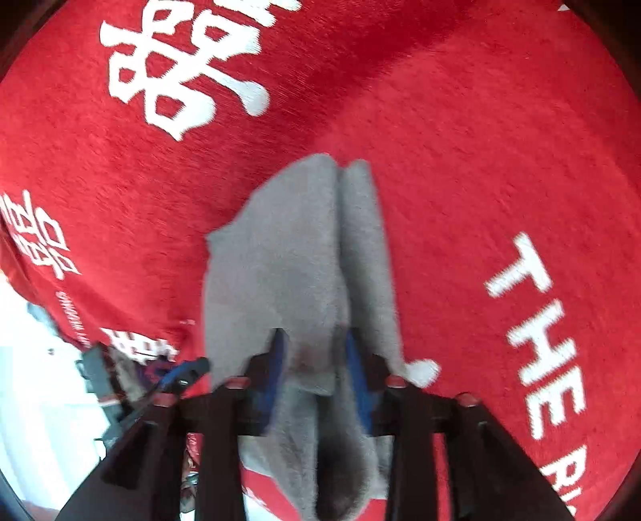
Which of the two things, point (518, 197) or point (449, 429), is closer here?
point (449, 429)

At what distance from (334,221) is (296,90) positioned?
0.14 metres

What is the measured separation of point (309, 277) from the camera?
0.15m

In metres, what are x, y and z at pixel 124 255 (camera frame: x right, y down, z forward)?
(-0.300, -0.025, 0.299)

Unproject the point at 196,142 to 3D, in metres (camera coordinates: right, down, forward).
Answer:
(-0.117, -0.126, 0.196)

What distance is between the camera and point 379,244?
144 mm

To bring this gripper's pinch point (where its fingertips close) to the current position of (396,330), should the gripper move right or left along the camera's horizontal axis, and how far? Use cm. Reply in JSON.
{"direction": "right", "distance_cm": 4.4}

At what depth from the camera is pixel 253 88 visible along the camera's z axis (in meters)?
0.17

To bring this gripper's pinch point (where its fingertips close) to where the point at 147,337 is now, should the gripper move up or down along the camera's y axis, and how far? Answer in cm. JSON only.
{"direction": "down", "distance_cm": 16.6}

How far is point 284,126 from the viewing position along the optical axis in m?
0.21

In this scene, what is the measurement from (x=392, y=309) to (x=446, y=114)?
0.410ft

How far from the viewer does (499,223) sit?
0.314 ft

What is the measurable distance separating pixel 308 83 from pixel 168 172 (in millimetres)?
168

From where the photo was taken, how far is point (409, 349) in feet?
0.42

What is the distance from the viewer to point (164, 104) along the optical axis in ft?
0.51

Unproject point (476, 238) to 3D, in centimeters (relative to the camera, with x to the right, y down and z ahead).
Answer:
(8.1, -1.7, 10.5)

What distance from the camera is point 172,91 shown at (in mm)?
150

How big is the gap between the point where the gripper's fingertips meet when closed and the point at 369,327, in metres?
0.03

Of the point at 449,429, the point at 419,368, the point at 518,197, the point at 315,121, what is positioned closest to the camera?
the point at 449,429

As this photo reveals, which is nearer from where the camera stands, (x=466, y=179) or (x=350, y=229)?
(x=466, y=179)

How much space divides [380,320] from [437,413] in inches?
2.78

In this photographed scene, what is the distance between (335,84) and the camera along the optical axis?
175 millimetres

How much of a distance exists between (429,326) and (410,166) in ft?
0.31

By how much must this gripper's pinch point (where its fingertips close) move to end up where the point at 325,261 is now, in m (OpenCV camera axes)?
(0.004, -0.042, 0.013)

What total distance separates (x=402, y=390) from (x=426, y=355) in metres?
0.06

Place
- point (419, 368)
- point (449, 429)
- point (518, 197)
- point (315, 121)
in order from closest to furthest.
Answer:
point (449, 429)
point (518, 197)
point (419, 368)
point (315, 121)
